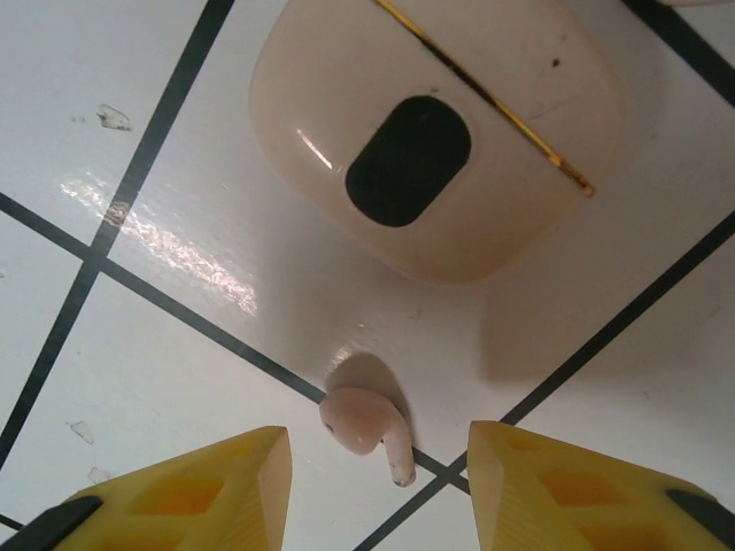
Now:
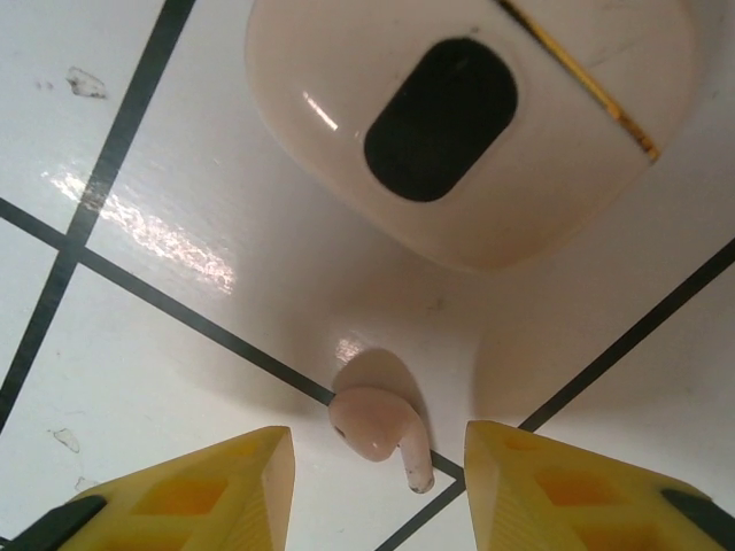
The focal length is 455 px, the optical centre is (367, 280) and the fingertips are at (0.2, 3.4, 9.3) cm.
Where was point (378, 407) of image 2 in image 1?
[364, 405]
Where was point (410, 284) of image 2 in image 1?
[393, 295]
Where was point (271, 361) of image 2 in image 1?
[269, 362]
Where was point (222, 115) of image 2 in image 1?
[229, 145]
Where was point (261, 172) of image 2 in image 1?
[262, 195]
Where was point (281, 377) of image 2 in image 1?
[278, 377]
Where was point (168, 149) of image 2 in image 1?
[182, 174]
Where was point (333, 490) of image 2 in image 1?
[324, 483]
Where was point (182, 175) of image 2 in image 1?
[193, 196]
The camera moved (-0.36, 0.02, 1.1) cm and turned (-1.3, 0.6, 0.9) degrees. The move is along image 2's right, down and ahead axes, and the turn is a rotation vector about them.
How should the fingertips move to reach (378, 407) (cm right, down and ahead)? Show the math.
In image 1: (364, 405)
Lens distortion: small
With the camera's turn undone = (364, 405) rotated by (1.3, -0.6, -0.9) degrees = (361, 394)
Parallax in x = 361 - 378 = -17 px
Pixels from centre = 361 - 367 = -6 px
Depth = (focal length × move right - pixels from centre × move ahead) / parallax = (455 × (-0.36) - (-6) × 1.1) / (-17) = (-163.8 - (-6.6)) / (-17) = -157.2 / (-17) = 9.2 cm
Right of the camera = (x - centre x) × depth / focal length = (378 - 367) × 9.2 / 455 = 0.2 cm
Down from the camera = (y - centre y) × depth / focal length = (407 - 280) × 9.2 / 455 = 2.6 cm
From the fingertips = (right, down, depth) - fingertips = (0.2, 2.6, 9.2) - (0.2, 3.4, 9.3) = (0.0, -0.8, -0.1) cm
Between the fingers? yes
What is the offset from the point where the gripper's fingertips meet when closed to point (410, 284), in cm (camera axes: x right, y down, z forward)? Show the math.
In image 1: (393, 295)
Lens distortion: small
With the camera's turn undone = (393, 295) rotated by (1.3, -0.6, -0.9) degrees = (388, 284)
Parallax in x = 388 - 410 = -22 px
Pixels from centre = 388 - 367 = 21 px
Depth = (focal length × move right - pixels from centre × move ahead) / parallax = (455 × (-0.36) - 21 × 1.1) / (-22) = (-163.8 - 23.1) / (-22) = -186.9 / (-22) = 8.5 cm
Right of the camera = (x - centre x) × depth / focal length = (410 - 367) × 8.5 / 455 = 0.8 cm
Down from the camera = (y - centre y) × depth / focal length = (284 - 280) × 8.5 / 455 = 0.1 cm
From the fingertips = (right, down, depth) - fingertips = (0.8, 0.1, 8.5) - (0.2, 3.4, 9.3) = (0.6, -3.3, -0.8) cm
Between the fingers? no
